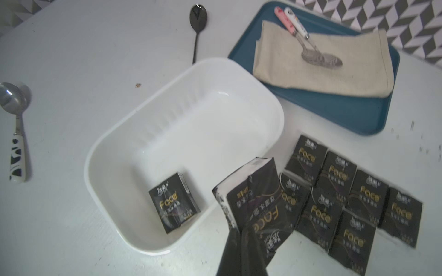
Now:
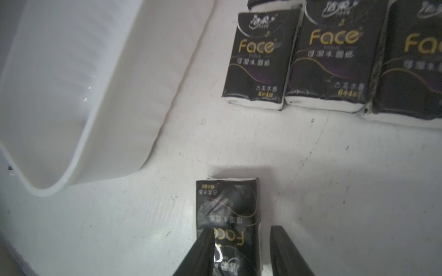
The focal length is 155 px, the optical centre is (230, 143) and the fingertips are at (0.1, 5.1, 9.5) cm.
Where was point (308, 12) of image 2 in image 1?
[313, 195]
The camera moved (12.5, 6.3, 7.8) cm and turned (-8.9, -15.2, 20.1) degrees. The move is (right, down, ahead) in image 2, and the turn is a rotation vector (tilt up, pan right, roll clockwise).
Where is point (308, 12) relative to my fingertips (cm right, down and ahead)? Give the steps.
In image 1: (313, 195)
Lens distortion: small, but non-square pixels can throw off triangulation
Depth by eye ≈ 10.0 cm
Right of the camera ≈ 5.0 cm
Down from the camera ≈ -7.9 cm
From the fingertips = (right, down, depth) − fingertips = (5.0, -7.9, 10.0) − (0.1, 5.1, 9.5) = (4.9, -13.0, 0.5) cm
Between the fingers? no
